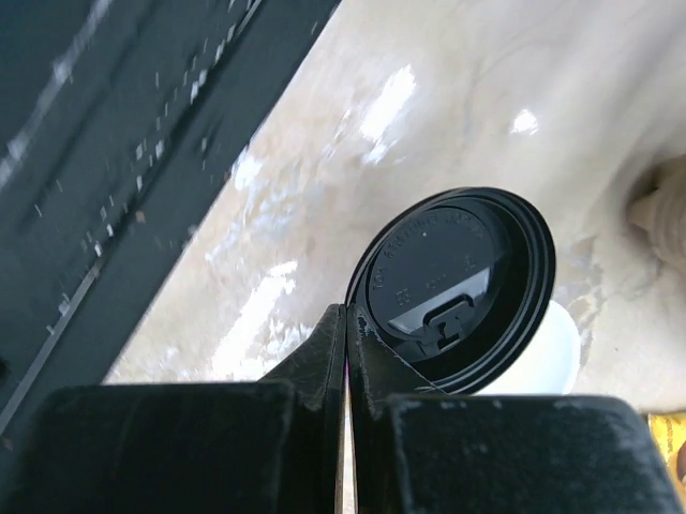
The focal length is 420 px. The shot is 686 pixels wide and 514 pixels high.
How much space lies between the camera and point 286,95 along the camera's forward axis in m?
0.27

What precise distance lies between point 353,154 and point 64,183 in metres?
0.18

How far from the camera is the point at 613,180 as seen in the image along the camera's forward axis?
0.34m

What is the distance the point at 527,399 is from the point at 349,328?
0.09 m

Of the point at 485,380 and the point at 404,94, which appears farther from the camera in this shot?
the point at 404,94

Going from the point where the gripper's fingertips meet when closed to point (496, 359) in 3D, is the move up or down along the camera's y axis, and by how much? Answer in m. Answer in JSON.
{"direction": "down", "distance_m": 0.021}

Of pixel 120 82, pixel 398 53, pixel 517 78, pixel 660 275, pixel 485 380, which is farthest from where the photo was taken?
pixel 660 275

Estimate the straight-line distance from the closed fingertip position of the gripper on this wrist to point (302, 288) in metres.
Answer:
0.15

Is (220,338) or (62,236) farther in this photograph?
(220,338)

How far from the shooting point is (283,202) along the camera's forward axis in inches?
11.08

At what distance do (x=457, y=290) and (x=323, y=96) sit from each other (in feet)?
0.56

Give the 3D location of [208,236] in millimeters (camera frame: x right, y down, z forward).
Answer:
(-93, -18, 274)

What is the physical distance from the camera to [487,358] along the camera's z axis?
16.9 cm

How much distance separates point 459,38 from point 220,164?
18.3 centimetres

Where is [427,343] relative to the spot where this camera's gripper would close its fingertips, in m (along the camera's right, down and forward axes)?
(0.031, 0.014, 0.017)

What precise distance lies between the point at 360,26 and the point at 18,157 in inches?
8.55

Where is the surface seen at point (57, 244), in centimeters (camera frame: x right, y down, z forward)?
(-17.5, -1.1, 24.9)

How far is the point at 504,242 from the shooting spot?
0.16 m

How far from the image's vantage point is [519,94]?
0.31m

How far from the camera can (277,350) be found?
302mm

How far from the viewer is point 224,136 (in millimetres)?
265

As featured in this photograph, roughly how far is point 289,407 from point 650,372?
0.47 metres

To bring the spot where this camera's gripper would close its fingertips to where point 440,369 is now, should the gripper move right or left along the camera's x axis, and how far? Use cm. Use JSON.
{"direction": "right", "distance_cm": 3.7}

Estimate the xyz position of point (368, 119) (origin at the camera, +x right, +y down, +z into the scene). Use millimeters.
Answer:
(11, -97, 284)

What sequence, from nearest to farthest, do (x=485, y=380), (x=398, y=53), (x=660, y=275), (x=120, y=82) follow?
1. (x=485, y=380)
2. (x=120, y=82)
3. (x=398, y=53)
4. (x=660, y=275)

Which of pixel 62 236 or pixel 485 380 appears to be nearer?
pixel 485 380

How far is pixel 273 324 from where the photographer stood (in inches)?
11.69
